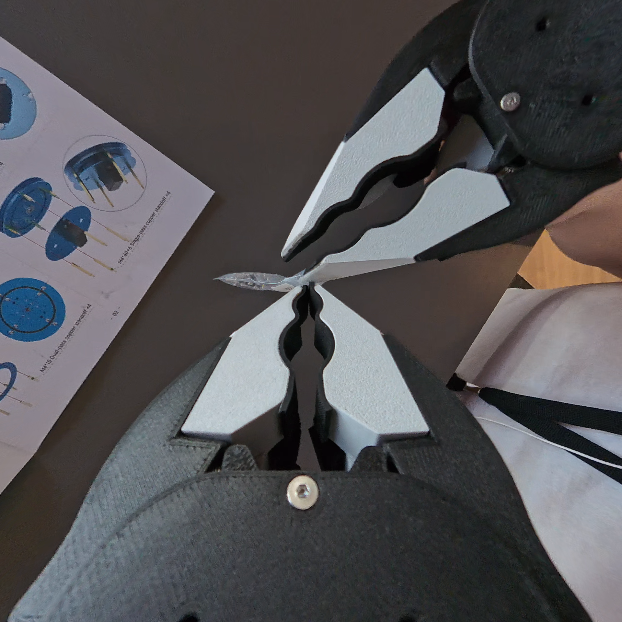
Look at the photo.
For this image, determine the depth of pixel (522, 62).
A: 15 centimetres
B: 9 centimetres
=> B
What depth would a depth sensor at the camera report for pixel (345, 108)?
A: 19 centimetres
B: 28 centimetres
=> A
Tell me if pixel (546, 270) is nearer to the camera than 85 centimetres.
A: Yes
B: No
=> B
